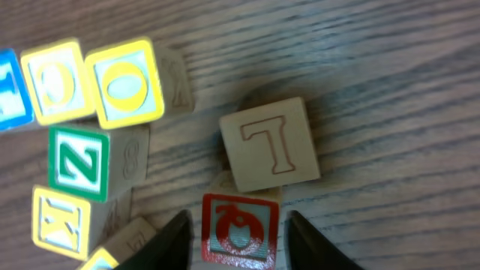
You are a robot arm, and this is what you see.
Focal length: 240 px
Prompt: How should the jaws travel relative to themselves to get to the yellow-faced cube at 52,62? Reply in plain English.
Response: 3.0 inches to the left, 2.2 inches up and 1.1 inches forward, relative to the hand.

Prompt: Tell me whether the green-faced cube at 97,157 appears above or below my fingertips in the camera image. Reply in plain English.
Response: In the camera image, the green-faced cube at 97,157 is above the fingertips.

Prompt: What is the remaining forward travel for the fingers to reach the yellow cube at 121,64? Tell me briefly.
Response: Close to 0.9 inches.

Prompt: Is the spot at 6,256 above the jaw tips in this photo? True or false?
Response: False.

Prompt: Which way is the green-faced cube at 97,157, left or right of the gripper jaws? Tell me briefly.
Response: Left, as far as I can tell.

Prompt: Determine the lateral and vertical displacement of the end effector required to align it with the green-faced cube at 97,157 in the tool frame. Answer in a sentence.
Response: It's 2.3 inches to the left and 0.8 inches up in the gripper's frame.

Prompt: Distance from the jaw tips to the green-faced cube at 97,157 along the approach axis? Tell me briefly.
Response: Still 0.6 inches.

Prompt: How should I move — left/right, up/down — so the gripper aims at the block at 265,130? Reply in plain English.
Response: 0.4 inches to the right and 1.4 inches up, then it's aligned.

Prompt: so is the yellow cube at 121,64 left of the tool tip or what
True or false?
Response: True.

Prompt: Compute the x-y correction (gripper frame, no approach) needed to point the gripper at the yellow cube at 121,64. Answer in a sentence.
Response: It's 1.7 inches to the left and 2.3 inches up in the gripper's frame.

